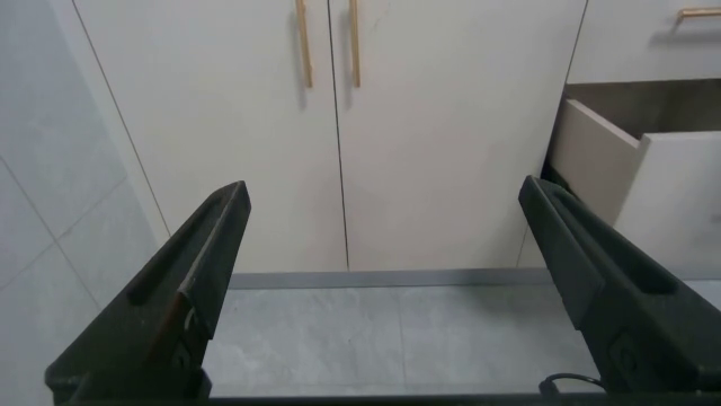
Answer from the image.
Estimate the camera's range to the spot at pixel (x=542, y=24). Reply in plain English.
Roughly 575 mm.
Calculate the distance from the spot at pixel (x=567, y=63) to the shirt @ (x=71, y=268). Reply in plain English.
I can't find the shirt in this picture.
Need to know the nearer one: the spot at pixel (x=250, y=335) or the spot at pixel (x=427, y=131). Reply in plain English.
The spot at pixel (x=427, y=131) is closer to the camera.
Locate any cabinet doors and estimate the distance from the camera (millimeters).
(x=327, y=102), 648 mm
